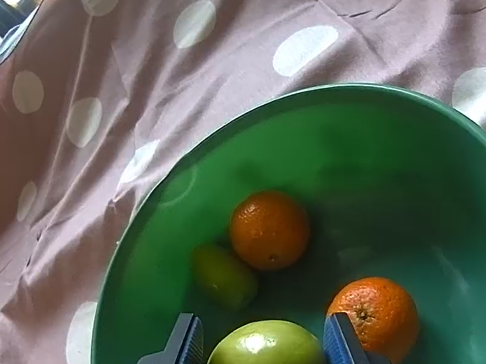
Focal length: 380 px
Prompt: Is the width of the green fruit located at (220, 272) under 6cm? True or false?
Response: True

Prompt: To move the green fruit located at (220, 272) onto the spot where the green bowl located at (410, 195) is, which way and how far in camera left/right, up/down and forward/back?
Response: Right 10.3cm, then up 4.3cm, then back 2.7cm

